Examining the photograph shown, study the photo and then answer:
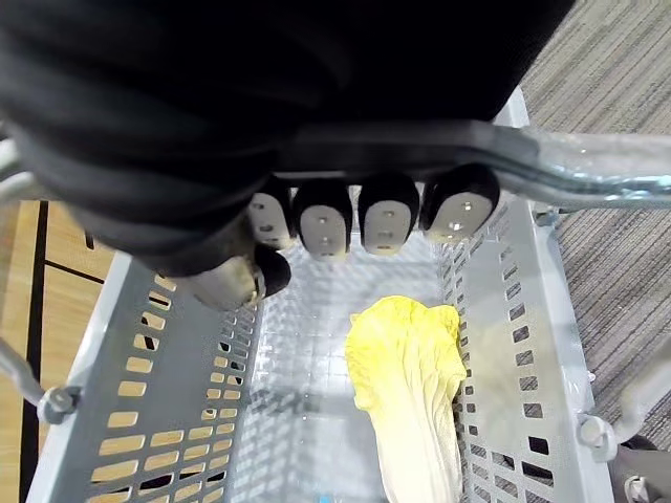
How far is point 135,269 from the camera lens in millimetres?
179

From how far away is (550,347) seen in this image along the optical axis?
139mm

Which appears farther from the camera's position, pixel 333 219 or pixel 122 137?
pixel 333 219

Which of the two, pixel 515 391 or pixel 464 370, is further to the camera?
pixel 464 370

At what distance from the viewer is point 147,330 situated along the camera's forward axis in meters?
0.188

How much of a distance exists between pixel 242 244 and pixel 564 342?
139 millimetres

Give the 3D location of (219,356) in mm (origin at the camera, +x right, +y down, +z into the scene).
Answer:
(-95, 82, 278)

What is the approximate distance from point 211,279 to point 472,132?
70 mm

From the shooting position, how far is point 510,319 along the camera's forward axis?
18.4cm

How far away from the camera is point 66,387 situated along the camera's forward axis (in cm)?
14.0

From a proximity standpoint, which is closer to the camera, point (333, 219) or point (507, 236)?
point (333, 219)

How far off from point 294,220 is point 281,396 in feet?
0.926

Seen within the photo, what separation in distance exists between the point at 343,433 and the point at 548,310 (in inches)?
9.17

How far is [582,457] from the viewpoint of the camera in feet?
0.377

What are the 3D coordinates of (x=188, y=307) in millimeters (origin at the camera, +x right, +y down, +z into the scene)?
(-103, 33, 233)

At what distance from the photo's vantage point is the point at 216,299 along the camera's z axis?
8.9 centimetres

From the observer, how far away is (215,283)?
0.083m

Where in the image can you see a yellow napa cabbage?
(410, 389)

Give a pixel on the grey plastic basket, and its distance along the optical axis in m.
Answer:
(137, 356), 0.181 m
